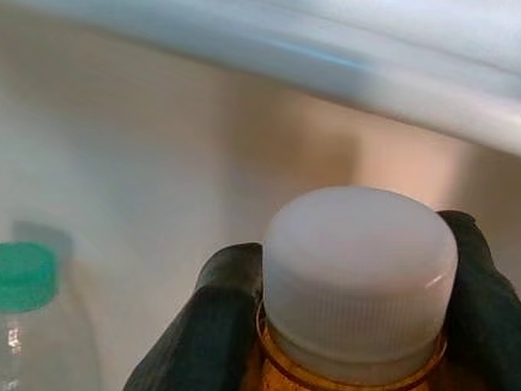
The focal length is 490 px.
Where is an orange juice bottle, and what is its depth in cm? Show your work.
Pixel: (361, 260)
Edge pixels: (266, 357), (438, 357)
Span in pixels = 438 - 266 = 172 px
Real span ≈ 2.5 cm
Depth = focal length * real span / span in pixels = 490 * 2.5 / 172 = 7.1 cm
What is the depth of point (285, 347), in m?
0.069
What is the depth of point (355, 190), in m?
0.082
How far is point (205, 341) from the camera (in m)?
0.063
